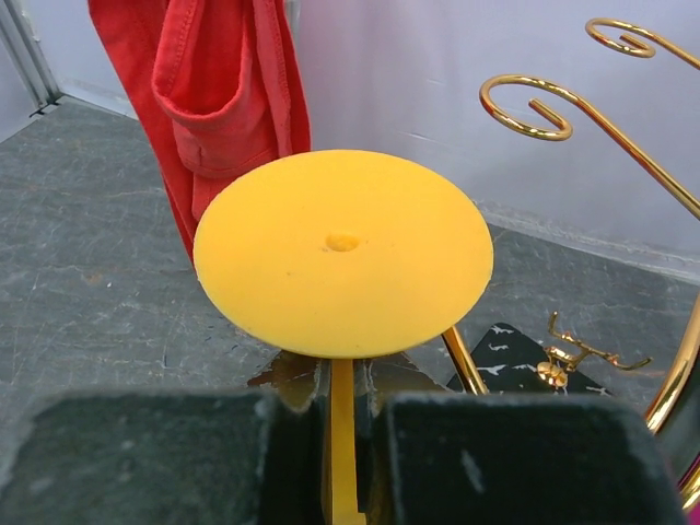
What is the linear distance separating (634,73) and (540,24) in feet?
0.332

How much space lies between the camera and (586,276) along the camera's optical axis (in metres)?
0.519

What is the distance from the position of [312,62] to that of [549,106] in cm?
26.1

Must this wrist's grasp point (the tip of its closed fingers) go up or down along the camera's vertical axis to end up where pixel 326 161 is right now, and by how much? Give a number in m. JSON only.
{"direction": "up", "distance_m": 0.048}

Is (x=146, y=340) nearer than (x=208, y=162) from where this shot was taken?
No

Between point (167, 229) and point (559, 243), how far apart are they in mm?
488

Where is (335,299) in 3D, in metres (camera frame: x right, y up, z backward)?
(-0.003, -0.008, -0.099)

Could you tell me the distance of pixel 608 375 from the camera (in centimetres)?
43.3

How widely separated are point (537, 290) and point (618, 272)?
0.121 meters

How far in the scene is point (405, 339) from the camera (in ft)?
0.298

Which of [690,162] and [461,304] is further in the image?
[690,162]

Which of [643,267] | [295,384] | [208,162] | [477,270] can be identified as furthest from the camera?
[643,267]

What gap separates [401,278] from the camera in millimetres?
102

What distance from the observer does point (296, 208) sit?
118mm

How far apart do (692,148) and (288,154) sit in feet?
1.398

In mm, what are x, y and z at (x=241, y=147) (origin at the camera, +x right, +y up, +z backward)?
(-56, 60, -218)

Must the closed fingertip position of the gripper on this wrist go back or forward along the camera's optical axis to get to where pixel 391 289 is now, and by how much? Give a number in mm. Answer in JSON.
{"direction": "back", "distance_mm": 49}

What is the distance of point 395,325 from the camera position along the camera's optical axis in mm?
94

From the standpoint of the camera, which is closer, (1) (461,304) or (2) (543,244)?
(1) (461,304)

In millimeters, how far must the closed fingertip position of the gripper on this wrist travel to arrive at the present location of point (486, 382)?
293

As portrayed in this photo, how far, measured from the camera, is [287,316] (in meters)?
0.095

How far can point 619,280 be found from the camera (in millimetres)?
518

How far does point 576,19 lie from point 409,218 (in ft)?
1.260

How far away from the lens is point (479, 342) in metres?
0.423

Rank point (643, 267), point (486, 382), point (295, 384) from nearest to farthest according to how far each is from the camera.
point (295, 384), point (486, 382), point (643, 267)

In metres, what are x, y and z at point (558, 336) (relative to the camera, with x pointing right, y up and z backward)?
(0.220, -0.076, -0.447)

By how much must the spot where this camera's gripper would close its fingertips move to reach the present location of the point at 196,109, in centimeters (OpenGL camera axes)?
(-6.7, 8.6, -4.2)
